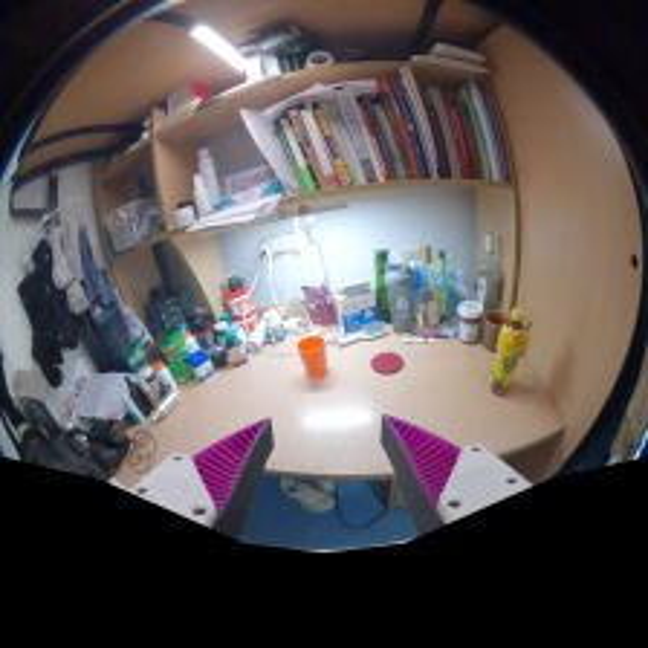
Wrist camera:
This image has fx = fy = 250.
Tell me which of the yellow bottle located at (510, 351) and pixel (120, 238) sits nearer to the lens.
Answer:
The yellow bottle located at (510, 351)
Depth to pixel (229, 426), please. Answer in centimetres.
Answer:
~55.3 centimetres
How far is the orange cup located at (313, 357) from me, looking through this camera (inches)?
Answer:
~25.4 inches
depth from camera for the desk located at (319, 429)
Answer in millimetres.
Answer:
~516 millimetres
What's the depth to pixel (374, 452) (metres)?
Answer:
~0.437 metres
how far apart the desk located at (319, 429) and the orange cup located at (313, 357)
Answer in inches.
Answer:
~7.6 inches
